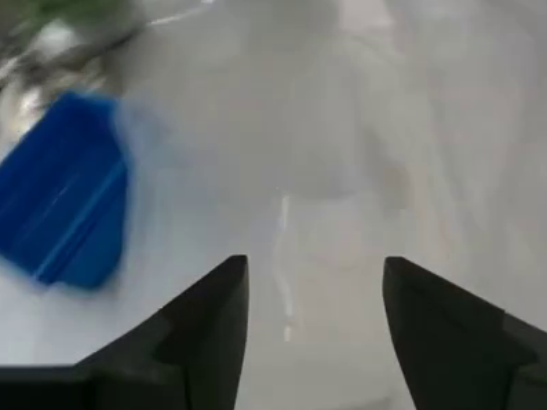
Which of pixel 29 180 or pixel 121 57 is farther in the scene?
pixel 121 57

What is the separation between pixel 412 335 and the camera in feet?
0.285

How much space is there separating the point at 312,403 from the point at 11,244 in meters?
0.281

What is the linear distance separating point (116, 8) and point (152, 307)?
351mm

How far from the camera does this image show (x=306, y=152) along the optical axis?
383mm

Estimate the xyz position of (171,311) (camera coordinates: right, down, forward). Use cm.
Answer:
(-1.7, 1.8, 7.4)

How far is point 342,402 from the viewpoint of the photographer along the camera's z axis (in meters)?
0.276

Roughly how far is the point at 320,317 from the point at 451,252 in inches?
3.96

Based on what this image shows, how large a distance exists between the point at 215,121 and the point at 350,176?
14.9 centimetres

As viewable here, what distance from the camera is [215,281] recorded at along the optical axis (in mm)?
88

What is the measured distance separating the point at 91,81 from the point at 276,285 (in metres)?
0.304

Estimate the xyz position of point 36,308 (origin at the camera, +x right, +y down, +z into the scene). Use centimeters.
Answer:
(-19.7, 8.6, 37.1)

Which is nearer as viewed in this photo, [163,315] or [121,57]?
[163,315]

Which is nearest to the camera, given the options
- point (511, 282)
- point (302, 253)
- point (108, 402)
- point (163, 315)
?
point (108, 402)

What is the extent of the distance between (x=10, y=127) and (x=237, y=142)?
24.3 centimetres

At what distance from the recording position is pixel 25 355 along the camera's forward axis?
1.150 ft

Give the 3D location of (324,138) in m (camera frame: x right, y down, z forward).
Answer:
(0.044, -0.058, 0.386)

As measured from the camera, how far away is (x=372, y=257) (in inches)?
12.56

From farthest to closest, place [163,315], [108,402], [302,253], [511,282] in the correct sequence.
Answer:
[302,253] → [511,282] → [163,315] → [108,402]

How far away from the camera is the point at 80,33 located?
19.62 inches

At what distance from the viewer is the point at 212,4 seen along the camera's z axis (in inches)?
20.99

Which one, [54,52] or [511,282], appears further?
[54,52]

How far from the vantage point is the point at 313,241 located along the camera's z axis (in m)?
0.338
